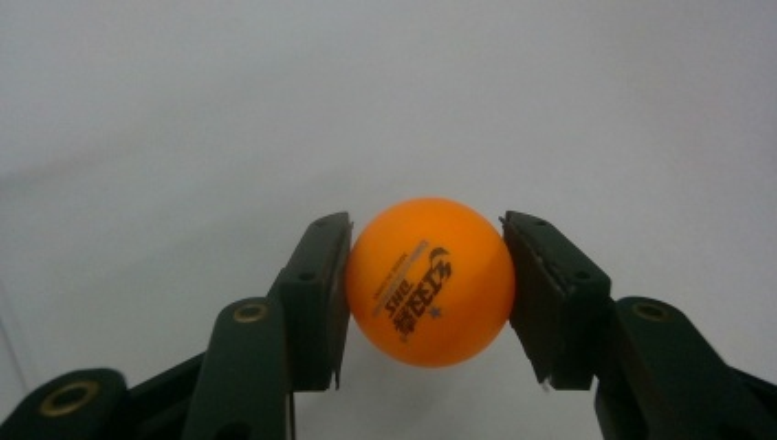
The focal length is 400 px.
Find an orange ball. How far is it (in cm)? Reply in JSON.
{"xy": [429, 275], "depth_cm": 7.9}
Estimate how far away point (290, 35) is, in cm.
20.1
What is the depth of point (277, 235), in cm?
15.6
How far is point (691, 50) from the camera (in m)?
0.271
